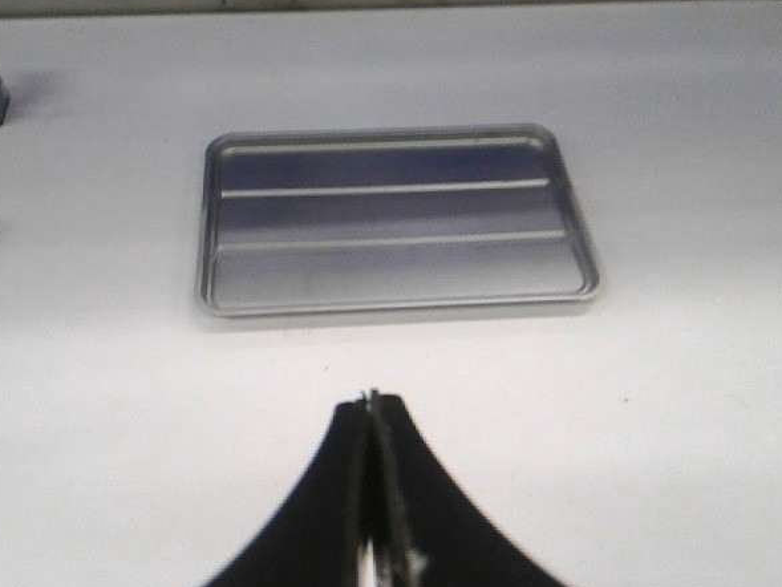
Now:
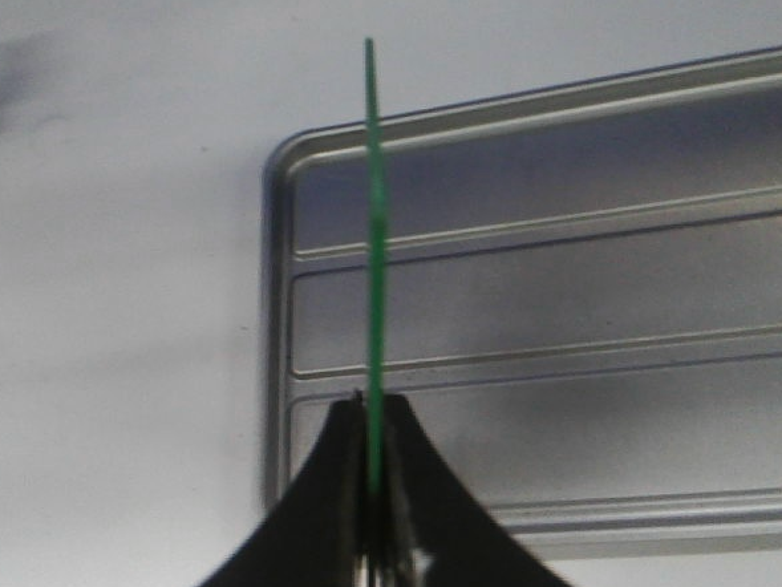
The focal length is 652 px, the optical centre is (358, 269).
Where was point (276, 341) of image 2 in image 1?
[209, 230]
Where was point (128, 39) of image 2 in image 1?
[119, 80]
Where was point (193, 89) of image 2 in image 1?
[161, 110]
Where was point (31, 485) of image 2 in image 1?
[41, 298]
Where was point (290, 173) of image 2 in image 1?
[222, 154]
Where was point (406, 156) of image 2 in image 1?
[289, 153]
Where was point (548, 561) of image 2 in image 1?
[349, 324]
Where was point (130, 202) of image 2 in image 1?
[116, 162]
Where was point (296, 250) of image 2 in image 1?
[222, 191]
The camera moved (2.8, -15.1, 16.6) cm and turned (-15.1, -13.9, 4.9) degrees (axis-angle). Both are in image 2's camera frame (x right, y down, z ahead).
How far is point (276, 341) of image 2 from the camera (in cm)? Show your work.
In image 1: (209, 230)
Lens distortion: small
Without the rotation = (209, 230) rotated by (15.1, 13.9, -4.9) degrees = (357, 60)
Parallax in y = 60 - 341 = -281 px
Pixels from centre = 60 - 269 = -209 px
Depth = (focal length × move down - pixels from centre × move ahead) / parallax = (652 × (-15.1) - (-209) × 16.6) / (-281) = (-9845.2 - (-3469.4)) / (-281) = -6375.8 / (-281) = 22.7 cm
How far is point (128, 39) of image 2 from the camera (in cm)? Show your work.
In image 1: (119, 80)
Lens distortion: small
Without the rotation = (119, 80) rotated by (15.1, 13.9, -4.9) degrees = (248, -91)
Parallax in y = -91 - 39 = -130 px
Pixels from centre = -91 - 269 = -360 px
Depth = (focal length × move down - pixels from centre × move ahead) / parallax = (652 × (-15.1) - (-360) × 16.6) / (-130) = (-9845.2 - (-5976)) / (-130) = -3869.2 / (-130) = 29.8 cm
